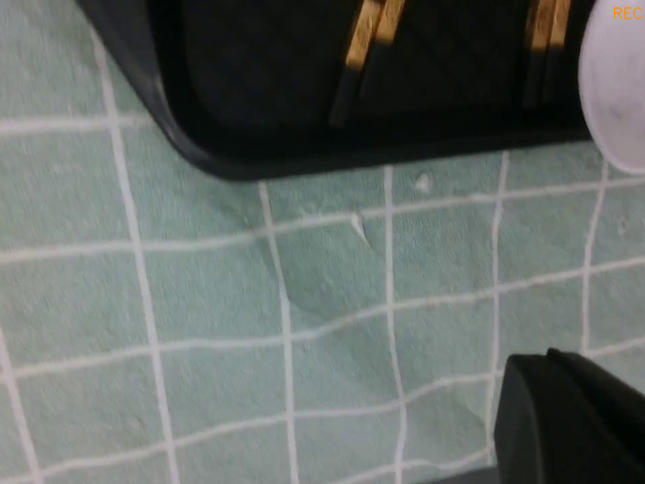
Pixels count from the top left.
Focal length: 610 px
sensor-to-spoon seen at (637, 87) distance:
24.7 cm
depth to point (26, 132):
19.3 cm
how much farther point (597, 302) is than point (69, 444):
7.1 cm
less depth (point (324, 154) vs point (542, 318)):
point (324, 154)
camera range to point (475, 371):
29.6 cm
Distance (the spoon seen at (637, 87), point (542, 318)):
11.1 cm
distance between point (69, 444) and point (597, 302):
24.7 cm
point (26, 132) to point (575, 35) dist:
20.4 cm
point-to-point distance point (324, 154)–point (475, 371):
14.4 cm
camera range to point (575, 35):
24.1 cm
